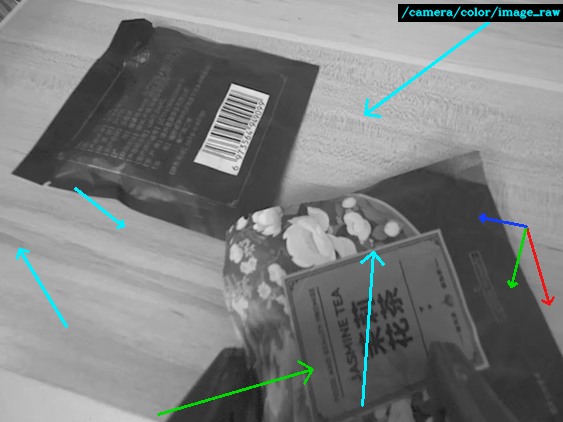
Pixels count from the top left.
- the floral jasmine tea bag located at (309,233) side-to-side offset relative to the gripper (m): left by 0.002
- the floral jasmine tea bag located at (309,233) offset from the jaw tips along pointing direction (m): 0.009
